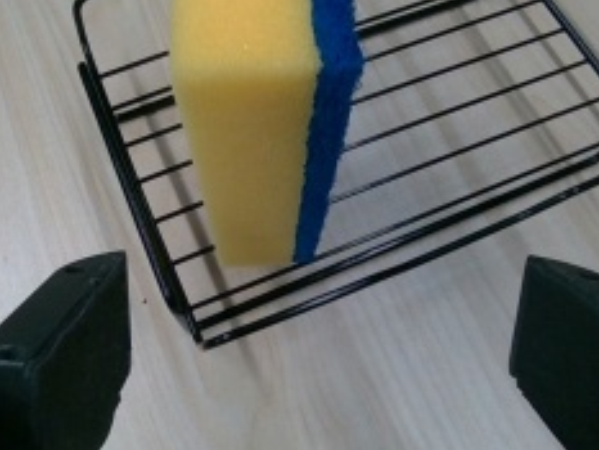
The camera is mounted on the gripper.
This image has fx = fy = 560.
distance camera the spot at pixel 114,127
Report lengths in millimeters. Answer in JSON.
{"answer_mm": 211}
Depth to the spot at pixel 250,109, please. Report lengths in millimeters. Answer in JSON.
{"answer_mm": 105}
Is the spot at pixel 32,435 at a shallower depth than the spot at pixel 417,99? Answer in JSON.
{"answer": true}
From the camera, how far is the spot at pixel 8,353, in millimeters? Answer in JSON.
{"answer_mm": 65}
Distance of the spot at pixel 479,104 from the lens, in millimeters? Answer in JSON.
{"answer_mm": 274}
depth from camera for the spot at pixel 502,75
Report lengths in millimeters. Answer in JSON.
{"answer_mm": 282}
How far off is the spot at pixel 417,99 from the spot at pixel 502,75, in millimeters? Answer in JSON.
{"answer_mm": 46}
